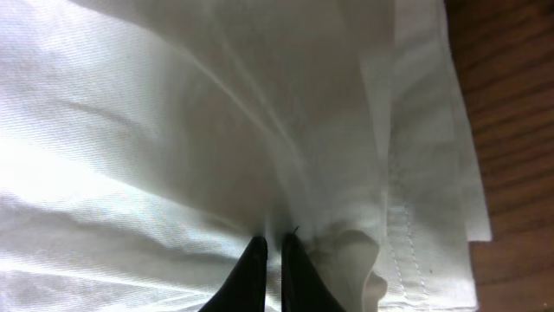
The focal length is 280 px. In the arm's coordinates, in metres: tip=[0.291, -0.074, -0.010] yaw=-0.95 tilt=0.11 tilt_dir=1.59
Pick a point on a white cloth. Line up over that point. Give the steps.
White cloth: pixel (201, 113)
Going straight down, the gripper lands at: (274, 252)
Error right in the picture ≈ -0.021 m
Error up in the picture ≈ 0.047 m
Picture right, in the arm's axes = (cos(yaw), sin(yaw)) = (cos(-0.95), sin(-0.95)) = (0.582, -0.813)
Picture up, in the arm's axes = (-sin(yaw), cos(yaw)) = (0.813, 0.582)
Move = error right × picture right + error up × picture up = -0.021 × (0.582, -0.813) + 0.047 × (0.813, 0.582) = (0.026, 0.044) m
Goal = tip + move = (0.291, -0.074) + (0.026, 0.044) = (0.317, -0.030) m
Distance to move = √(0.026² + 0.044²) = 0.051 m
Already lined up (within 0.02 m)? 0.051 ≥ 0.02, so no
